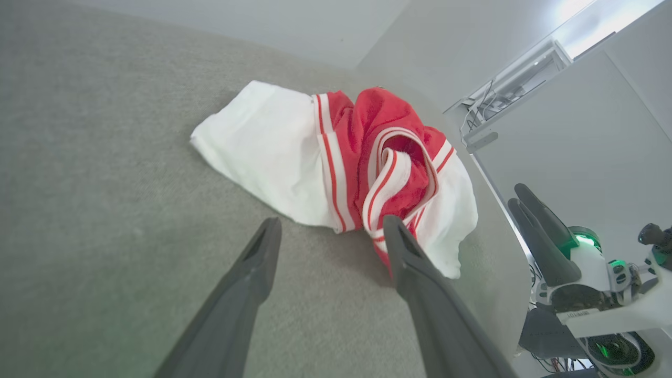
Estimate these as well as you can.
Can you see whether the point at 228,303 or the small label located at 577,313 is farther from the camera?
My answer is the small label located at 577,313.

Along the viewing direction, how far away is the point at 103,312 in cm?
Looks like 11.3 cm.

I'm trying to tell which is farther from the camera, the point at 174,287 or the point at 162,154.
The point at 162,154, by depth.

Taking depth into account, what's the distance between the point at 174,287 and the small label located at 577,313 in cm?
I get 31.9 cm.

